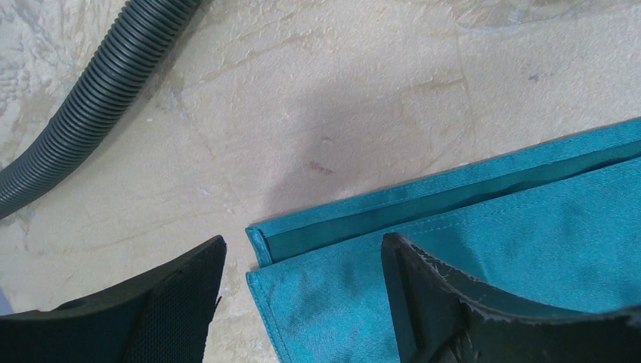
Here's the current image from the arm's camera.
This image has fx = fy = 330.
Q: How far is pixel [461, 52] away from pixel [370, 258], in centimetres? Leave out the unit.
A: 10.9
Q: Let me know the depth of pixel [370, 258]. Give it in centimetres. Leave out the unit.
A: 17.3
Q: Which is farther away in this picture, pixel [504, 24] or pixel [70, 96]?
A: pixel [70, 96]
